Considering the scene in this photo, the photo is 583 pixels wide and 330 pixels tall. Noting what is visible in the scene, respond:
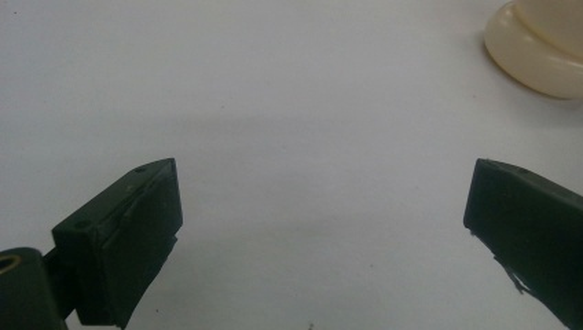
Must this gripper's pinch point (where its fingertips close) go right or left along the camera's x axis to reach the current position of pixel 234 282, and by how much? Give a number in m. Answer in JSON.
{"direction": "left", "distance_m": 0.032}

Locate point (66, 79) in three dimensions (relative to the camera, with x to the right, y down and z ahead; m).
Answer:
(-0.118, -0.045, 0.155)

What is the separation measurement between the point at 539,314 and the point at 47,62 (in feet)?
0.902

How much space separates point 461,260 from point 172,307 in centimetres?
13.0

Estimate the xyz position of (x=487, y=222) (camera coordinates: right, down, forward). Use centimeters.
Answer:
(5.1, 1.5, 7.7)

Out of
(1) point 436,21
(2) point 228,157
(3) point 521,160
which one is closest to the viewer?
(2) point 228,157

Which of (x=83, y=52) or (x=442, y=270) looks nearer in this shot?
(x=442, y=270)

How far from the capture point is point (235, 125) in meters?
0.161

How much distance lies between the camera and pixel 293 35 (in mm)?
219

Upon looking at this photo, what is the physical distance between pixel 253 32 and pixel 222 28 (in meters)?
0.022

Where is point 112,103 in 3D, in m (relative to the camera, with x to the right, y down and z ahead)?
(-0.092, -0.032, 0.152)

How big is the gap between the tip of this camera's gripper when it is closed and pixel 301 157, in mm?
47

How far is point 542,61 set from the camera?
8.42 inches

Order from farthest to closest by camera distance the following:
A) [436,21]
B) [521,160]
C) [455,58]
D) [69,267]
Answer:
[436,21] → [455,58] → [521,160] → [69,267]

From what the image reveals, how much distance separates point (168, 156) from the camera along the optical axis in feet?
0.467

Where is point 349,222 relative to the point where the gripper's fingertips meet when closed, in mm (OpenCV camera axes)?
(18, 25, 31)

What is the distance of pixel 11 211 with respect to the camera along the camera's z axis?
114 mm

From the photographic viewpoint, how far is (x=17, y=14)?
0.174 metres

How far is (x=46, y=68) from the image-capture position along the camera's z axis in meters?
0.156

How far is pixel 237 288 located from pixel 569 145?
9.87 inches

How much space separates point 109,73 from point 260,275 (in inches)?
5.38

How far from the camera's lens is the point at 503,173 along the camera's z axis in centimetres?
7.3

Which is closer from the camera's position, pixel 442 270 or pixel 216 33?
pixel 442 270

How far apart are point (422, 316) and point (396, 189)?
0.203 ft

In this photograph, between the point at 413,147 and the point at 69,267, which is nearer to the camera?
the point at 69,267

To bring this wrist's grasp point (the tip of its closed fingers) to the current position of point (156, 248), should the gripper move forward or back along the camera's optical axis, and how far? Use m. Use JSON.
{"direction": "back", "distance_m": 0.035}

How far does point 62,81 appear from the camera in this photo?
0.154m
